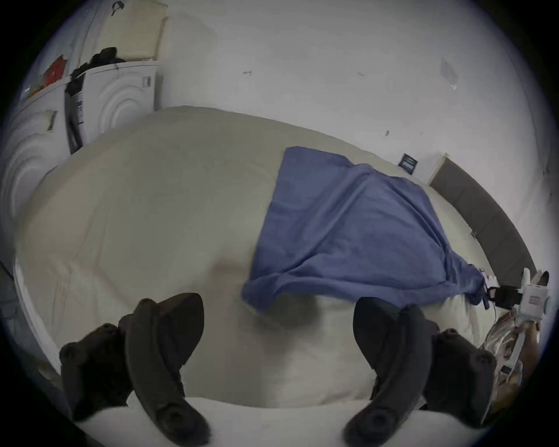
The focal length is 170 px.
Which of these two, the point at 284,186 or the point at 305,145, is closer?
the point at 284,186

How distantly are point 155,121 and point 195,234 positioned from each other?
2.098 feet

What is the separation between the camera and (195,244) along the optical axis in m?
0.179

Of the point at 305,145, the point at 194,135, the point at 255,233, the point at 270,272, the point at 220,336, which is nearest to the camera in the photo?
the point at 220,336

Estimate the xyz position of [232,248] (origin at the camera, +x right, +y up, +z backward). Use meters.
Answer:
(-0.056, -0.029, -0.189)

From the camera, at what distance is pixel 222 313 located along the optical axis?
0.466 feet

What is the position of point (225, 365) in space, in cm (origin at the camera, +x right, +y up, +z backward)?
(-5.0, -13.0, -10.9)

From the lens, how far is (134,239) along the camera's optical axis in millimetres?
153

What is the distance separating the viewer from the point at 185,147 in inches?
12.97

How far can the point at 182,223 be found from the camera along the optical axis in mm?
191

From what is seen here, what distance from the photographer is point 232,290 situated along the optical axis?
159mm

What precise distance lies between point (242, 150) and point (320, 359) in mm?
430

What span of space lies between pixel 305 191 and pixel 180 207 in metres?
0.208

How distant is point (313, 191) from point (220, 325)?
0.252 meters

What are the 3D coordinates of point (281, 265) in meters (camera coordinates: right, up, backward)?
(0.002, -0.048, -0.190)

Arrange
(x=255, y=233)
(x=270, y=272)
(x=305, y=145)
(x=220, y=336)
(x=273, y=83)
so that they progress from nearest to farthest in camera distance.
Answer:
(x=220, y=336), (x=270, y=272), (x=255, y=233), (x=305, y=145), (x=273, y=83)

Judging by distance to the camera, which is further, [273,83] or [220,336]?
[273,83]

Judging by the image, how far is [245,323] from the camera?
0.143 m

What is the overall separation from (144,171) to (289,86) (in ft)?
2.996

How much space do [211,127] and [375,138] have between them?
3.325 ft

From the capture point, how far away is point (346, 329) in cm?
15.8

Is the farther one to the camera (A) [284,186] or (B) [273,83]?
(B) [273,83]

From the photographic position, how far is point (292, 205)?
0.852ft
